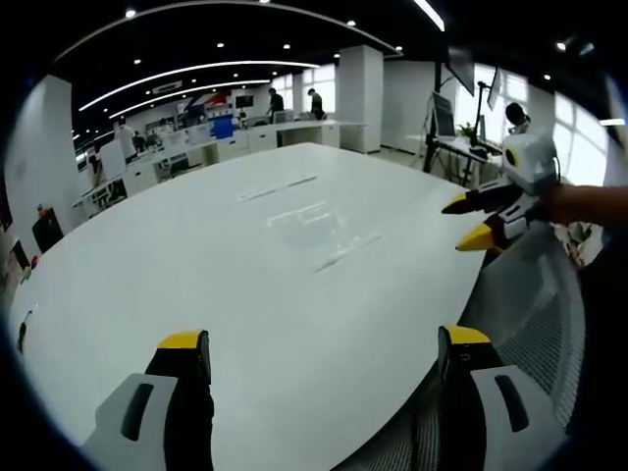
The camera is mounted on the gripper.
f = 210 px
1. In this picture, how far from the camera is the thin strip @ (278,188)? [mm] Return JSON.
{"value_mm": 632}
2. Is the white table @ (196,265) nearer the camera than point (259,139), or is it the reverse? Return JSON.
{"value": "white table @ (196,265)"}
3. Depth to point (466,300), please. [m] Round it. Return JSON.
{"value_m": 0.27}
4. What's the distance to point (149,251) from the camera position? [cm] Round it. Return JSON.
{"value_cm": 38}
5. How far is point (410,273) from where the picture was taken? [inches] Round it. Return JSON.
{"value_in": 13}
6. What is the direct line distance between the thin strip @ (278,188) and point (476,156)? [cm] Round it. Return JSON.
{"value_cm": 81}
